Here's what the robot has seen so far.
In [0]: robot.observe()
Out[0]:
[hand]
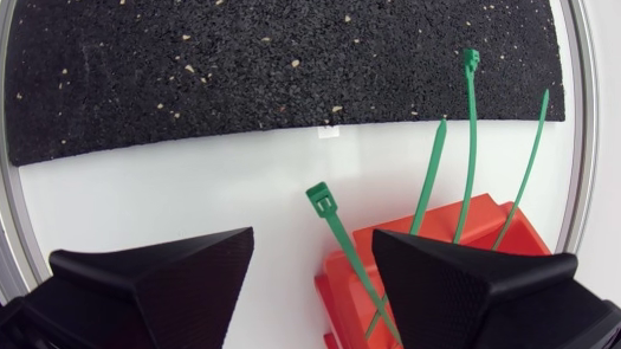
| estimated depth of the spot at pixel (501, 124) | 20.6 centimeters |
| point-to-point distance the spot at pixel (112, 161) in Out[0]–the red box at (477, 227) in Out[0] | 24.4 centimeters |
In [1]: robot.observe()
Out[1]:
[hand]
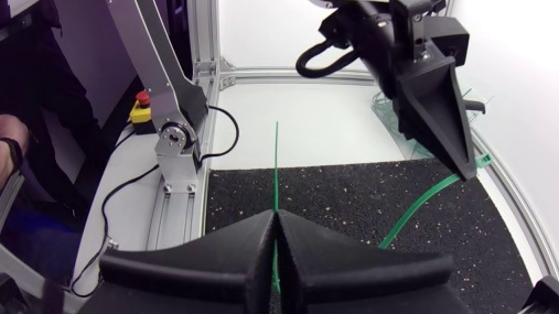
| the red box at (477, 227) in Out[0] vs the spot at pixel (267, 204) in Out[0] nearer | the red box at (477, 227) in Out[0] |
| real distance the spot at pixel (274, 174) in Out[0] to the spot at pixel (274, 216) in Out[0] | 3.0 centimeters |
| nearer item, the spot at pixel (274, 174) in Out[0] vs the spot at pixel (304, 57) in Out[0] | the spot at pixel (304, 57) in Out[0] |
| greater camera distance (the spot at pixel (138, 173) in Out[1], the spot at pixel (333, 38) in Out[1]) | the spot at pixel (138, 173) in Out[1] |
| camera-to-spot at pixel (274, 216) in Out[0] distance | 18.5 centimeters |
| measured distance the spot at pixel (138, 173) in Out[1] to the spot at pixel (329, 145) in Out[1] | 39.0 centimeters |
